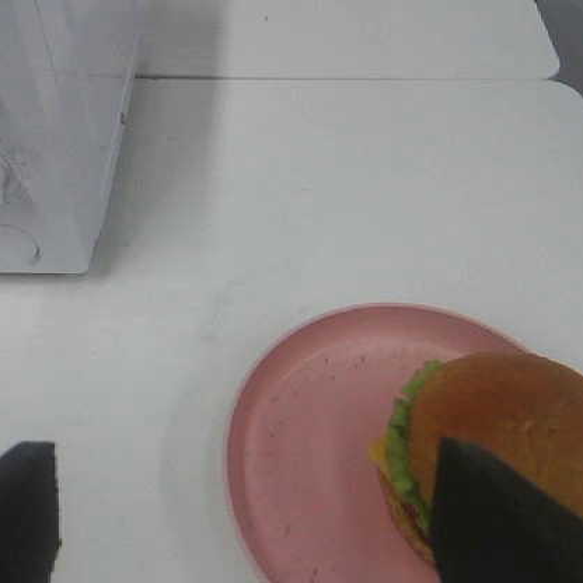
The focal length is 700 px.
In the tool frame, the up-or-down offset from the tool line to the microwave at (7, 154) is 12mm up.
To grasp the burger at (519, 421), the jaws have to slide right.
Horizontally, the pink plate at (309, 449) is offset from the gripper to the right.
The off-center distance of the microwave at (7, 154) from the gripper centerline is 126mm left.
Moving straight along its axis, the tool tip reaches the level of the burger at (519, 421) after 164mm.
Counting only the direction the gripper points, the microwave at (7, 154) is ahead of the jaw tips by 301mm.
